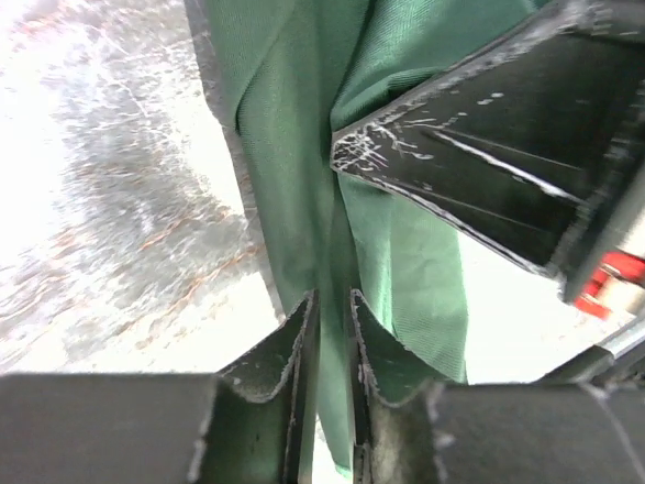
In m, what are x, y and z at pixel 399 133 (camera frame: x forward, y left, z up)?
(0.131, -0.023, 0.033)

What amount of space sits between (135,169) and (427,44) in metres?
0.103

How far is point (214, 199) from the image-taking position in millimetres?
148

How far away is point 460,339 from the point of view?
0.666 feet

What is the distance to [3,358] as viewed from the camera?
132mm

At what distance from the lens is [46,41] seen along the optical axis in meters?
0.114

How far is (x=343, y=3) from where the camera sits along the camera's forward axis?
0.141m

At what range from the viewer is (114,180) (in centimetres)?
13.1

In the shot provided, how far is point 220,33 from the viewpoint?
12.8cm

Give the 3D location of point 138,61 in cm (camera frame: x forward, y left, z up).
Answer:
(12.5, 5.3, 5.2)

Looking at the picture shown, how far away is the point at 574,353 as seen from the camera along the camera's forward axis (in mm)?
307

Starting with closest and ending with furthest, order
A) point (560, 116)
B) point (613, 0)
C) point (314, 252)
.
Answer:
point (613, 0) < point (560, 116) < point (314, 252)

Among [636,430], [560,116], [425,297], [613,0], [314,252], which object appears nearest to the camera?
[636,430]

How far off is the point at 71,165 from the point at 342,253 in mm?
94

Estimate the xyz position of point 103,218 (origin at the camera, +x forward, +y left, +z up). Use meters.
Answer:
(0.133, 0.067, 0.007)

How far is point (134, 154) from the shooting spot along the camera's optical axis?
13.2 centimetres

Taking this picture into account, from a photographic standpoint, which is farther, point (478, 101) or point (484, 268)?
point (484, 268)

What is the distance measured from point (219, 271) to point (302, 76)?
0.073m

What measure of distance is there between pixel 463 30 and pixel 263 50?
0.070 metres

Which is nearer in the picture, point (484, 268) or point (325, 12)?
point (325, 12)

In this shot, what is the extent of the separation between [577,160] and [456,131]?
3.2cm

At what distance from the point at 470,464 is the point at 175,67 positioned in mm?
132

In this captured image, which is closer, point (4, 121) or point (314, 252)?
point (4, 121)
